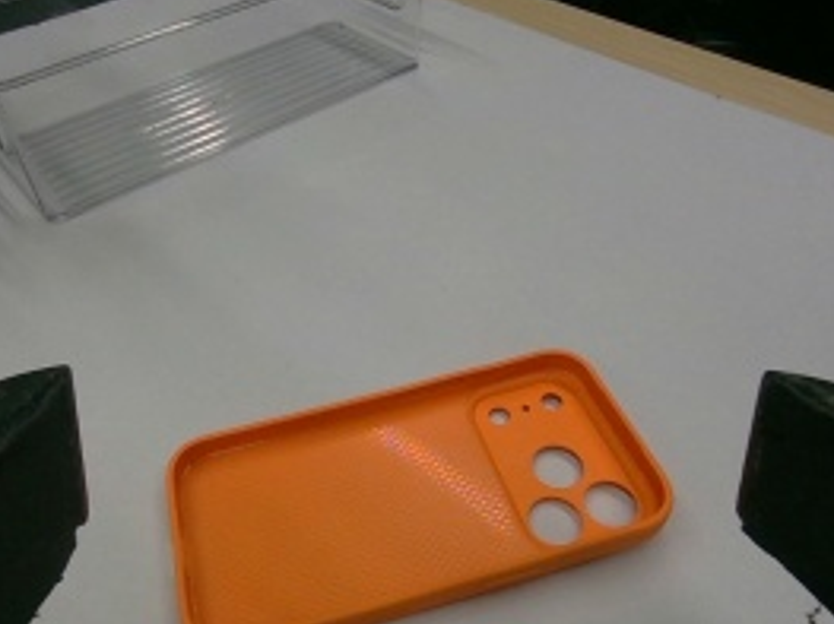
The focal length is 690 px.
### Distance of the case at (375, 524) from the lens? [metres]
0.223 m

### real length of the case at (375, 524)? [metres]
0.156 m

